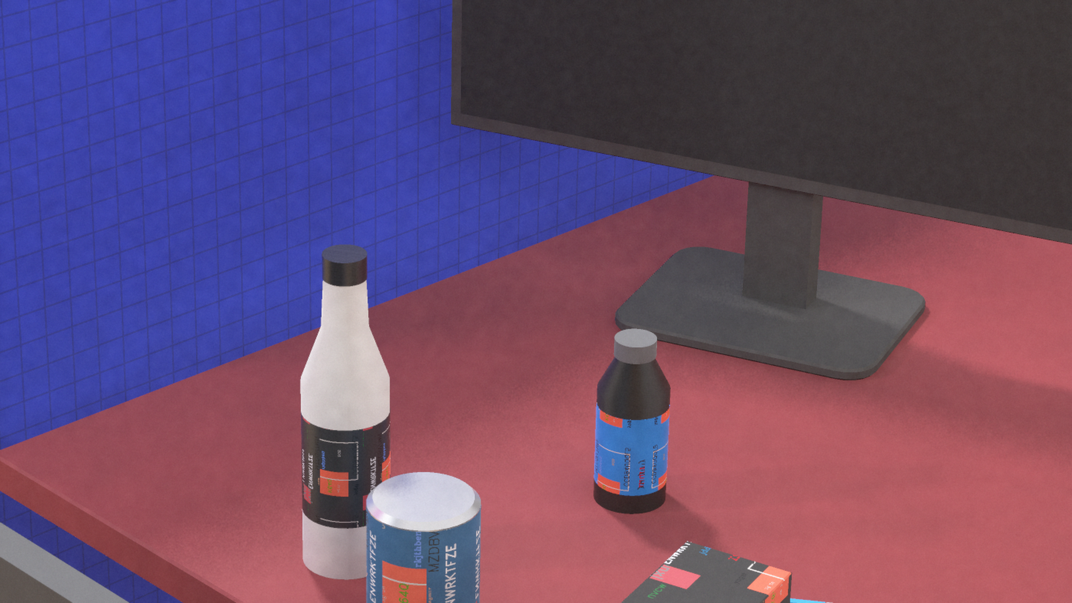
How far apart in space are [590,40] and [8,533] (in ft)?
3.345

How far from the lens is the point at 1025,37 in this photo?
2280 mm

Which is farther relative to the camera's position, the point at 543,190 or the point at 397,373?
the point at 543,190

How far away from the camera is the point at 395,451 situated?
2.249m

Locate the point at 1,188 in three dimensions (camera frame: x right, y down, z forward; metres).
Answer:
(-0.401, -0.085, 2.291)

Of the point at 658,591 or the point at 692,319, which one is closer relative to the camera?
the point at 658,591

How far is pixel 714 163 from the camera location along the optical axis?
2.433 metres

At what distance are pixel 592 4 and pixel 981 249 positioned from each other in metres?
0.425

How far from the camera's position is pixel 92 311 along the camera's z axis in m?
2.396

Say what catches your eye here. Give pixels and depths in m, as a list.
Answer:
- monitor (793, 134): 2.393 m

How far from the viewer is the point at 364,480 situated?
80.78 inches

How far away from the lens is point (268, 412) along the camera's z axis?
230.1 centimetres

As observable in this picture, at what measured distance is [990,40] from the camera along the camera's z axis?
90.27 inches

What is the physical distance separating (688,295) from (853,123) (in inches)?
8.38

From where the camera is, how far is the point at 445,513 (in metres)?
1.943

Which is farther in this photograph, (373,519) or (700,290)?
(700,290)

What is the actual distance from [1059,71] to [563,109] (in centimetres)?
41.6

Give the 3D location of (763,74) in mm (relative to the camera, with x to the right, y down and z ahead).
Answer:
(178, -178, 2384)
